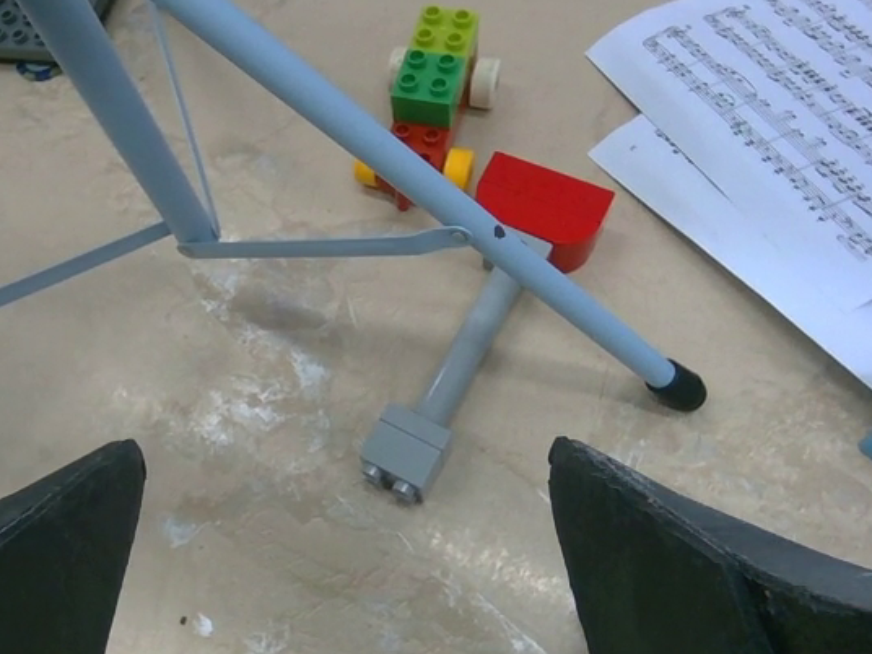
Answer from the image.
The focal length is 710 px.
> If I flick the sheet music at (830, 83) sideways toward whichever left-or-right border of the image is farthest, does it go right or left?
left
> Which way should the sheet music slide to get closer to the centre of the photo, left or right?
left
